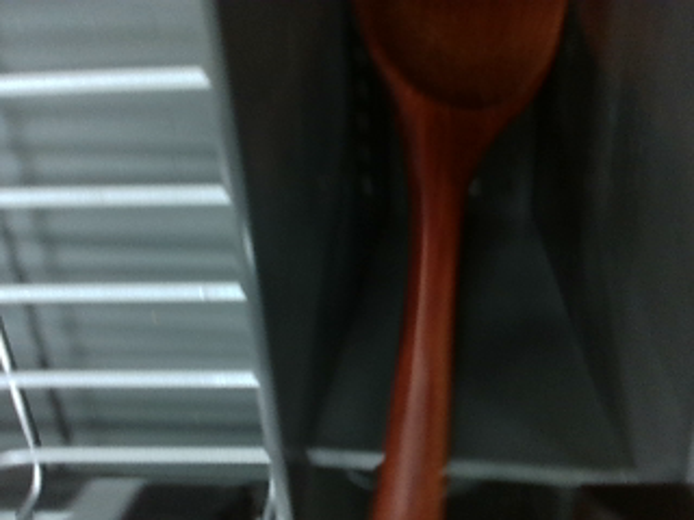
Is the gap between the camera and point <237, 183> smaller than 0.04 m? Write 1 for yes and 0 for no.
0

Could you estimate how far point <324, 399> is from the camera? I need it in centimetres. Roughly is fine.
11 cm from the camera.

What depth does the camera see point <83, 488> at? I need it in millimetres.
241 mm from the camera.

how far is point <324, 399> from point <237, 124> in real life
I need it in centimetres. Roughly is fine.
It's about 6 cm.

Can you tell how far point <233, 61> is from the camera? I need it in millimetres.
About 69 mm.

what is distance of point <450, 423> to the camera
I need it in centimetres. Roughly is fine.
The depth is 10 cm.

